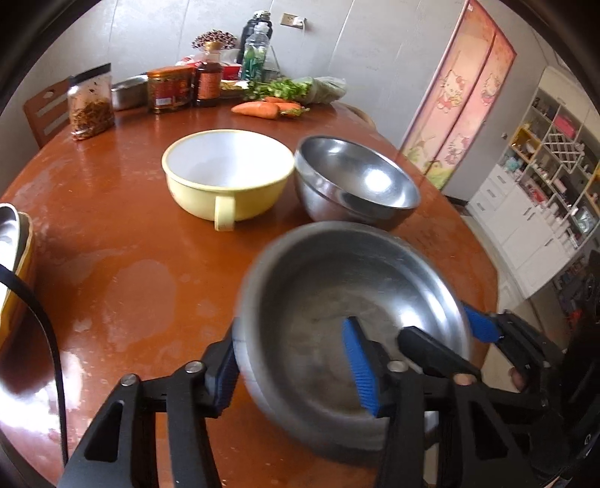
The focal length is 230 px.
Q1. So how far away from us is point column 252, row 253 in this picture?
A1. Around 173 millimeters.

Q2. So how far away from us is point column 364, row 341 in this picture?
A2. Around 98 millimeters.

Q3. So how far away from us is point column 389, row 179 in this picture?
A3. Around 212 millimeters.

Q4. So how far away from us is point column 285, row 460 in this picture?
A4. Around 91 millimeters.

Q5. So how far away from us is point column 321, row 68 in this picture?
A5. Around 913 millimeters.

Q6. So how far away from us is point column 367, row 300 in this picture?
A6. Around 165 millimeters.

